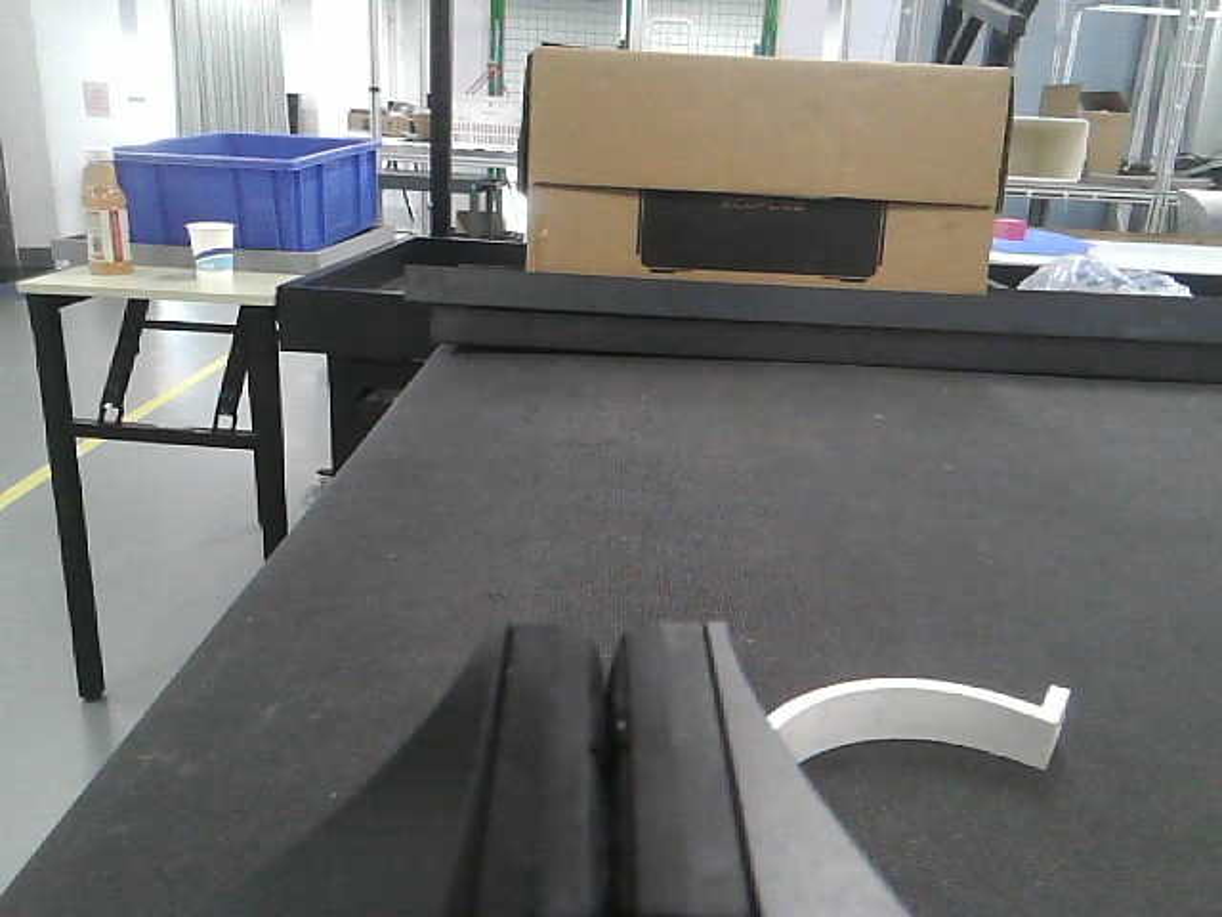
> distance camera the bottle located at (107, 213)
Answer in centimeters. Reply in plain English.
In camera coordinates, the bottle located at (107, 213) has a depth of 141.0 cm.
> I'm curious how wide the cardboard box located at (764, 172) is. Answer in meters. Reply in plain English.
The true width of the cardboard box located at (764, 172) is 0.214 m.
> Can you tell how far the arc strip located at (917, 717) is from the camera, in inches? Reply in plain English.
The arc strip located at (917, 717) is at a depth of 14.8 in.
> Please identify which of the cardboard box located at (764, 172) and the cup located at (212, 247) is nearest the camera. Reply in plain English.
Between the cardboard box located at (764, 172) and the cup located at (212, 247), the one that comes first in depth is the cardboard box.
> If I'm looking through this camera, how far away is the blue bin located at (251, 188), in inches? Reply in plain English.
From where the picture was taken, the blue bin located at (251, 188) is about 58.7 in away.
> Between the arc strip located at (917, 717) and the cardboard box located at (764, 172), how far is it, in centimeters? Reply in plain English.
The Euclidean distance from the cardboard box located at (764, 172) to the arc strip located at (917, 717) measures 64.7 cm.
